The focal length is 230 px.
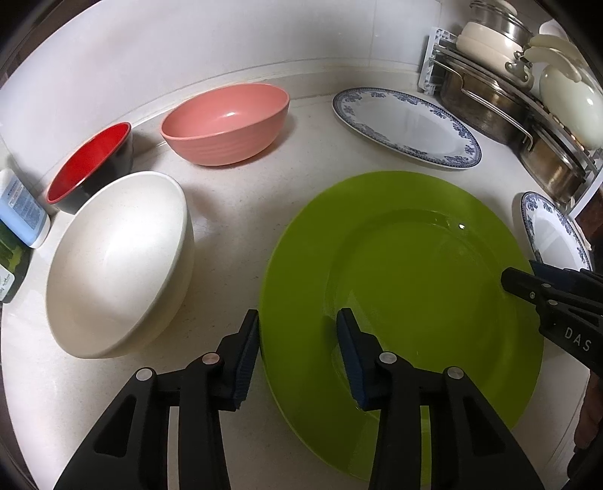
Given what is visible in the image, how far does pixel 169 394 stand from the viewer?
0.06 metres

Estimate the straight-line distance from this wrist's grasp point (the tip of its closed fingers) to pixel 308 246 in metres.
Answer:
0.04

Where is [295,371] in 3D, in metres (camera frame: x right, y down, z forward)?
(-0.002, 0.053, 0.097)

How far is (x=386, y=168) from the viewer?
0.642ft

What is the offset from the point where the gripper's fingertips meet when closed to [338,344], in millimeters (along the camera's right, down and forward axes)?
(20, 10, -20)

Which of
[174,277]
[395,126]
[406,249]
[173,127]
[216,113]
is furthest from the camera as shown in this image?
[395,126]

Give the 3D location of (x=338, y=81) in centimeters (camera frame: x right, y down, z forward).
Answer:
(6.0, -26.5, 27.6)

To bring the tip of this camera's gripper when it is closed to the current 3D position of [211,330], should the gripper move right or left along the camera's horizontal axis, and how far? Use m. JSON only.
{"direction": "left", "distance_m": 0.051}

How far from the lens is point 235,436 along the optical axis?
94mm

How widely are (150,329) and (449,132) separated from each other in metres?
0.39

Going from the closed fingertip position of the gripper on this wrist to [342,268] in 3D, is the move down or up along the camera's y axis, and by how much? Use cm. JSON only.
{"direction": "up", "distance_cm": 2.8}

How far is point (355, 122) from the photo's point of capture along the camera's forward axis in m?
0.22

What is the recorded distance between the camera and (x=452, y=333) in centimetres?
11.5

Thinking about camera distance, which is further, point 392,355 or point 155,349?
point 155,349

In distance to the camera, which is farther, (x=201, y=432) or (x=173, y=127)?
(x=173, y=127)

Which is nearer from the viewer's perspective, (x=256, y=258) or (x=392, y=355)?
(x=392, y=355)

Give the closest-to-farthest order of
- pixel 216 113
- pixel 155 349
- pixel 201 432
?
pixel 201 432
pixel 155 349
pixel 216 113

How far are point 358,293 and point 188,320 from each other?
10.4 centimetres

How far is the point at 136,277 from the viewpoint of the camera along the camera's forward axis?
0.465ft

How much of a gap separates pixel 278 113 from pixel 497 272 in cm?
21.0

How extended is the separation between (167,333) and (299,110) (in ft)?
0.94

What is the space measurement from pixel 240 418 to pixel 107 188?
0.18m

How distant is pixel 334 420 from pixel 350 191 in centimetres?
13.7

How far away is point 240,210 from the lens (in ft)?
0.56

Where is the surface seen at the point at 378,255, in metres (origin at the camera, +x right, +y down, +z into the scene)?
(0.051, 0.000, 0.140)

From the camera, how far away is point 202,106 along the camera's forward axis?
197 mm

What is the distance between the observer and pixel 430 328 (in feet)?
0.39
